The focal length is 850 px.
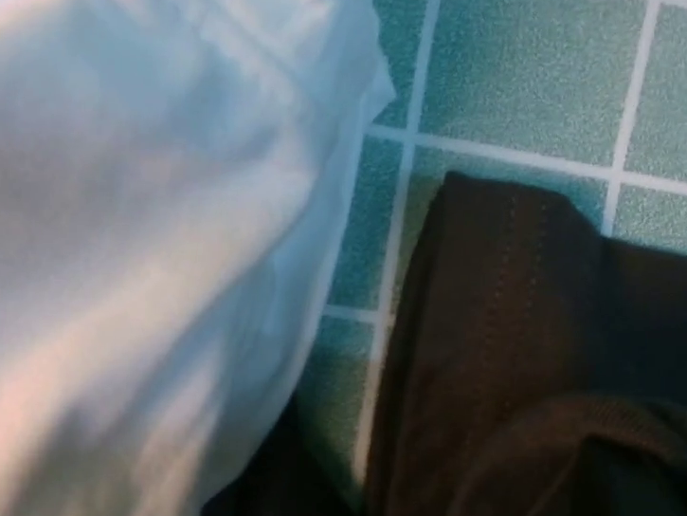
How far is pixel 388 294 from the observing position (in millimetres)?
182

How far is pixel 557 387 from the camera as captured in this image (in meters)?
0.178

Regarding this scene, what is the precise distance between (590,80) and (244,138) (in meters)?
0.099

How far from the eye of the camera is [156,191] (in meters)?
0.111

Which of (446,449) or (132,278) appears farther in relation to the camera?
(446,449)

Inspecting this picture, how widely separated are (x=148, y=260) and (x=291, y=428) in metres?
0.071

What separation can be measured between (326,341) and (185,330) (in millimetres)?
66

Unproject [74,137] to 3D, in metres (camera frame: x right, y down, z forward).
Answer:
(-0.031, -0.014, 0.100)

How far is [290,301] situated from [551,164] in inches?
2.79

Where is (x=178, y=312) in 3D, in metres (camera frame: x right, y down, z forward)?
(-0.022, 0.007, 0.115)

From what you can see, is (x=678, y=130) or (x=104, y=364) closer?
(x=104, y=364)

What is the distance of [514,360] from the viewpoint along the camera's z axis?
177 millimetres

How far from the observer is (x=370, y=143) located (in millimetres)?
180

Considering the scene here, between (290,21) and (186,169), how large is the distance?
24 millimetres

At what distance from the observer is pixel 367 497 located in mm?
178

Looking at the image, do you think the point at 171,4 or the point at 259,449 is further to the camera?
the point at 259,449

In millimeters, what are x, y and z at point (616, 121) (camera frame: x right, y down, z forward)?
(59, -29, 187)

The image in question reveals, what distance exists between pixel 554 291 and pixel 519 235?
14mm

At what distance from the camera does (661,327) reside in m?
0.188

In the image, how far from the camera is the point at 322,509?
6.52 inches

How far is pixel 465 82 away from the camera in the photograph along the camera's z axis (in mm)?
182
